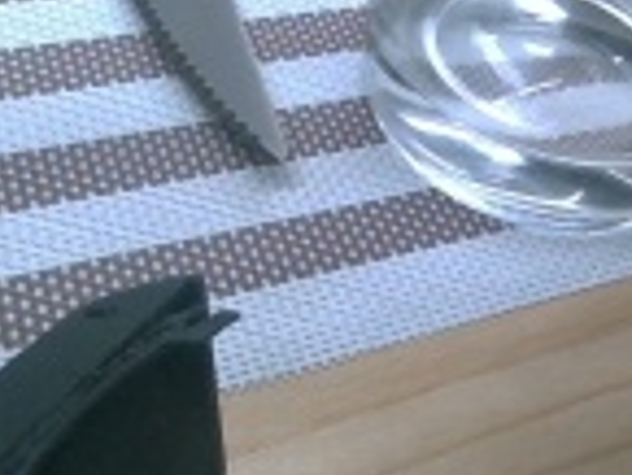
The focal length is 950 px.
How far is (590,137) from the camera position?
0.480 feet

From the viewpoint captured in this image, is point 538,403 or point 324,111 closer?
point 538,403

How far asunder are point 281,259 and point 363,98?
38 millimetres

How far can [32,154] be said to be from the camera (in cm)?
15.5

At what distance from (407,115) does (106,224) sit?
49mm

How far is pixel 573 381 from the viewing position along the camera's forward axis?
0.444ft

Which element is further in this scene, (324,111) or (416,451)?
(324,111)

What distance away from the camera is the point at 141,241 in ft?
0.48

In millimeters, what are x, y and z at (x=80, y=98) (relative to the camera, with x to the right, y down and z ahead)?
(-36, -22, 163)

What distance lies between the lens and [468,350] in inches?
5.43

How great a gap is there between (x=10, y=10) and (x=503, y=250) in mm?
92

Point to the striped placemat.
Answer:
[2, 67]

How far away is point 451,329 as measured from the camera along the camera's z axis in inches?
5.51

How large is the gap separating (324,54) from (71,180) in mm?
49

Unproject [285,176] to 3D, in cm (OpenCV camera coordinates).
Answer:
(-0.4, -1.0, 15.6)

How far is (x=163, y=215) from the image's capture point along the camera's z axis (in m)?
0.15

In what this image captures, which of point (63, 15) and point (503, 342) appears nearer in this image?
point (503, 342)

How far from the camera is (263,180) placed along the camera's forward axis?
0.508 feet
